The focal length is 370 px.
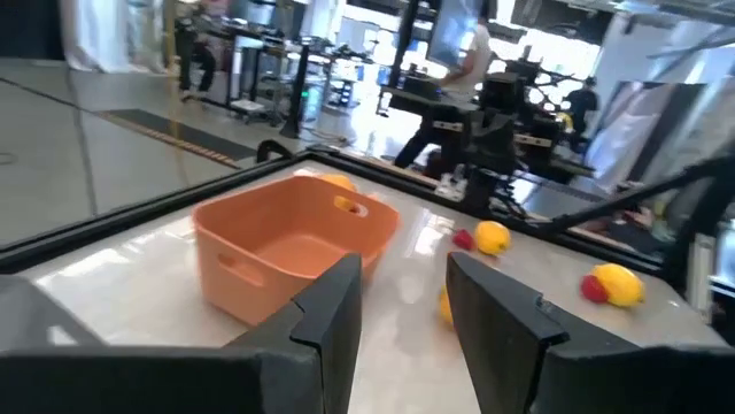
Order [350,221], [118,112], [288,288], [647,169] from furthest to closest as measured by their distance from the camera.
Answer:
[118,112], [647,169], [350,221], [288,288]

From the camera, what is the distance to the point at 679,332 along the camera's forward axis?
0.495 metres

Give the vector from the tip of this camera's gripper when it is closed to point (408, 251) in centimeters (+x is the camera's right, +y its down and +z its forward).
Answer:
(4.3, 3.9, 41.8)

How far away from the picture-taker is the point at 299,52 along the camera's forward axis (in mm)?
4210

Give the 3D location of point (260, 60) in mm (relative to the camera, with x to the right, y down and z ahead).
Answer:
(-1352, -1833, 4536)

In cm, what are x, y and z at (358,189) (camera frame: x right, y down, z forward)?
(-2.2, -4.0, 70.8)

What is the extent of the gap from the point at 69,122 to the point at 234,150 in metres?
1.296

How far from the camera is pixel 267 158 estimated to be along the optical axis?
74.4cm

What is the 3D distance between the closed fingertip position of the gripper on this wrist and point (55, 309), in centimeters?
20.4

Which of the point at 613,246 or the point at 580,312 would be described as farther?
the point at 613,246

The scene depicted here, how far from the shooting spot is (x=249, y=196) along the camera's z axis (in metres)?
0.387

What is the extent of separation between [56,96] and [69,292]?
4443 millimetres

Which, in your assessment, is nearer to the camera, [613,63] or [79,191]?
[79,191]

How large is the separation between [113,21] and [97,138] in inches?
112.66

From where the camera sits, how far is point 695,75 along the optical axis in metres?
3.630

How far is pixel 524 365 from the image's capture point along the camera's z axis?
0.063 meters

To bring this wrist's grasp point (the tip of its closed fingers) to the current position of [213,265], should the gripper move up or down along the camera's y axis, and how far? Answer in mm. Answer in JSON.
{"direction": "down", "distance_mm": 26}

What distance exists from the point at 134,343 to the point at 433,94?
1.235 m

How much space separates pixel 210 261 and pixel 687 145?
3.899 m

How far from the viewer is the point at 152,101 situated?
4.173 meters

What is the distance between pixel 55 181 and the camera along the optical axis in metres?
2.139

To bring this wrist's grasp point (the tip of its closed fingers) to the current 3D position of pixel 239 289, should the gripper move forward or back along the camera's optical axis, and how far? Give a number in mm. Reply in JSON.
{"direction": "forward", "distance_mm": 189}

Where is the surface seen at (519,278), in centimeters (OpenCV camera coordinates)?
(21.3, 9.8, 53.0)

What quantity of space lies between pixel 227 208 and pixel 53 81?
5088mm

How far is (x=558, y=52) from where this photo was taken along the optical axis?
13.603ft

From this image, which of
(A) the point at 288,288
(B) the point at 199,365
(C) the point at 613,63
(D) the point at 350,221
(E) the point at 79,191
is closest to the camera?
(B) the point at 199,365

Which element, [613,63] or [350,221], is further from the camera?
[613,63]
